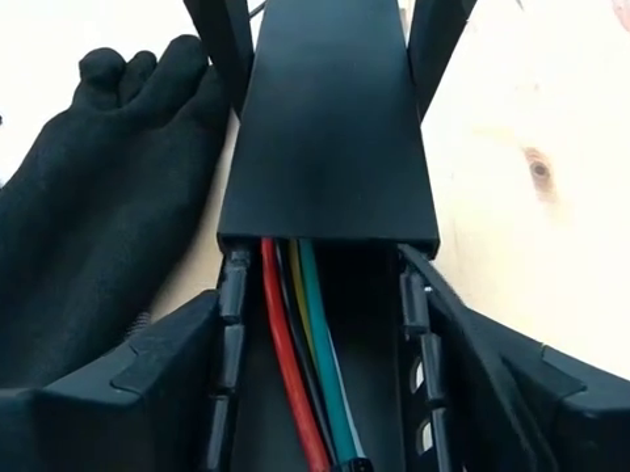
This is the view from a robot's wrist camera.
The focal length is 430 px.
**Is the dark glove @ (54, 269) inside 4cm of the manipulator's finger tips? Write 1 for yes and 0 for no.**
0

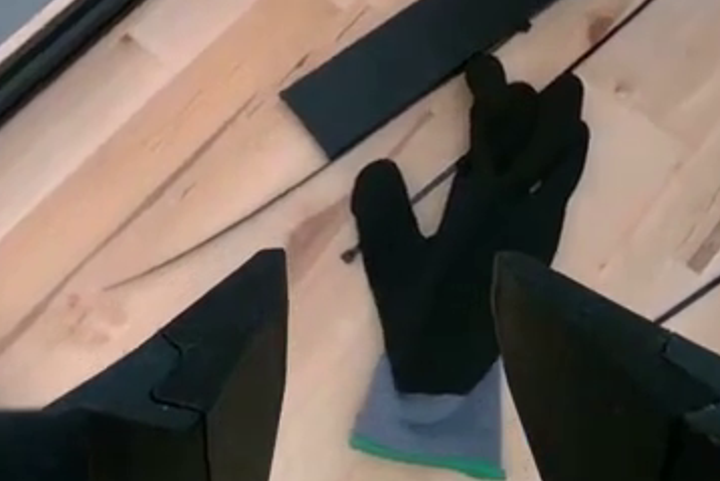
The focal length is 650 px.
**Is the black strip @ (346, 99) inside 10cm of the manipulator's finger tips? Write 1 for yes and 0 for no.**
0

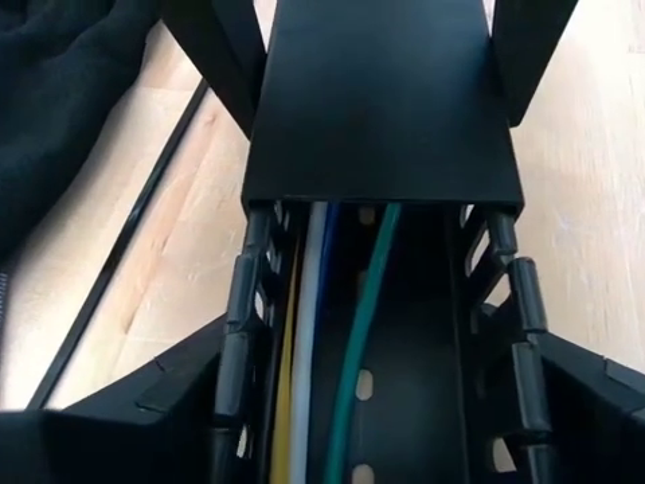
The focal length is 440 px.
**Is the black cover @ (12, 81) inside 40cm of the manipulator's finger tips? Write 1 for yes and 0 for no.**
1

